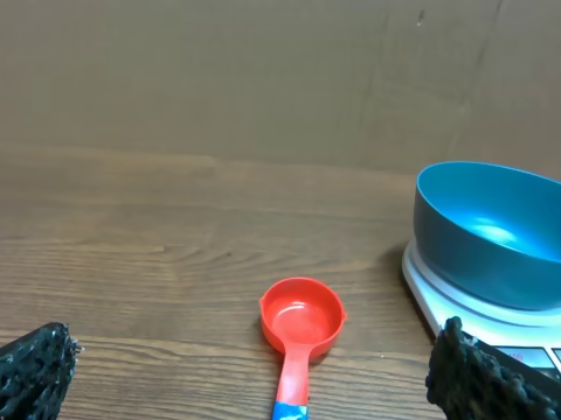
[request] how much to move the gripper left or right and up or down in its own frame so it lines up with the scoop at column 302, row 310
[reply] right by 0.037 meters; down by 0.141 meters
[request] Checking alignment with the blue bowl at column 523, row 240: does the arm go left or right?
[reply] right
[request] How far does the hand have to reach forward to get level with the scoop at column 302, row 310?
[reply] 0.176 meters
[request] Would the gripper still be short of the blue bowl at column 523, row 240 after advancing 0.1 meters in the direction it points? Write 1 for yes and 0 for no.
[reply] 1
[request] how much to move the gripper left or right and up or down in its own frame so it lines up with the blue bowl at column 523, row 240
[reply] right by 0.264 meters; down by 0.120 meters
